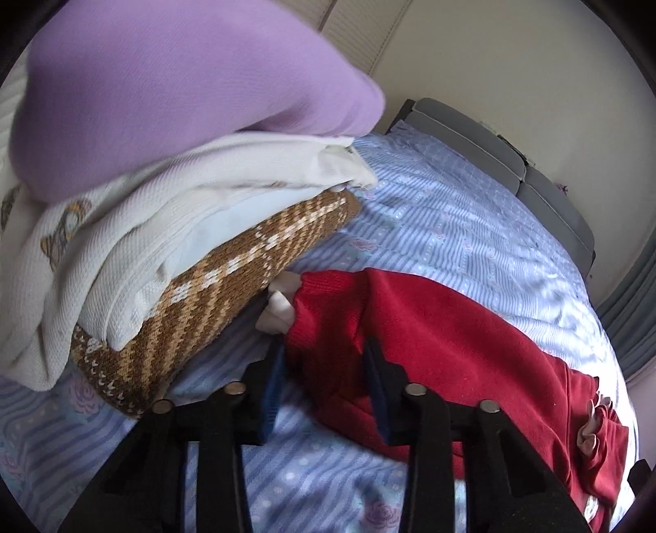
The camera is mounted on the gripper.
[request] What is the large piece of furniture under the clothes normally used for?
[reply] Sleeping on
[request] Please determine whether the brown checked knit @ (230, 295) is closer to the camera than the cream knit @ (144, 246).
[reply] no
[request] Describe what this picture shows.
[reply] A black two-part gripper reaches towards a red garment on a bed with a striped blue and white cover, beside a stack of folded purple, cream and brown patterned clothes.
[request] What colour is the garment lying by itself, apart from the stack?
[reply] The garment lying by itself is red.
